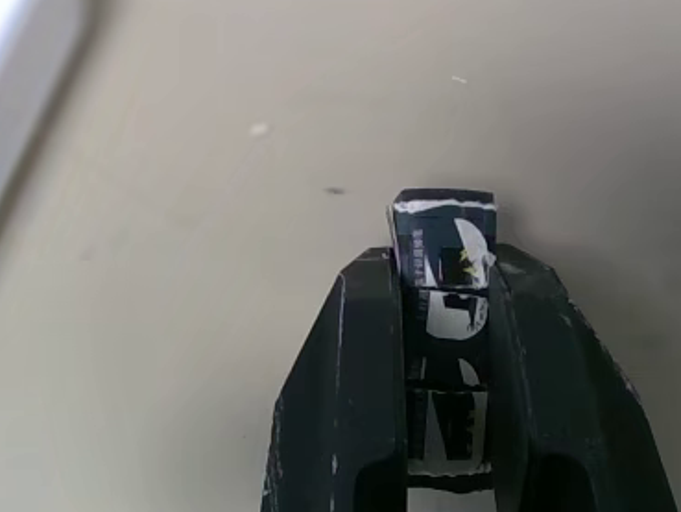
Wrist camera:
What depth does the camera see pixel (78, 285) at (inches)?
The camera is 5.3 in from pixel (78, 285).
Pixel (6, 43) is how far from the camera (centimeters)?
Roughly 13.4 cm.
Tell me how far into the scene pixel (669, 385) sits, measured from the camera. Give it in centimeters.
12.7 cm or so.
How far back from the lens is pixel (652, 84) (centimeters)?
13.1 cm from the camera.
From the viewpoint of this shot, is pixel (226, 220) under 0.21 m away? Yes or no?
Yes
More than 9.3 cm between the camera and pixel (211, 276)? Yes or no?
Yes
